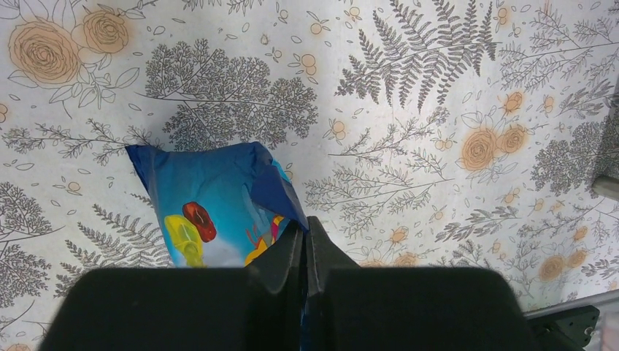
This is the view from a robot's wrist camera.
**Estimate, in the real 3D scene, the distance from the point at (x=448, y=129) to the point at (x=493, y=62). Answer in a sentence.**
The Euclidean distance from the point at (x=448, y=129) to the point at (x=493, y=62) measures 7.3 centimeters.

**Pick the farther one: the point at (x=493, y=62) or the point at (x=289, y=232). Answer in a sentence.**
Between the point at (x=493, y=62) and the point at (x=289, y=232), the object deeper in the scene is the point at (x=493, y=62).

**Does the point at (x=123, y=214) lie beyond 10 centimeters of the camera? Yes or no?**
Yes

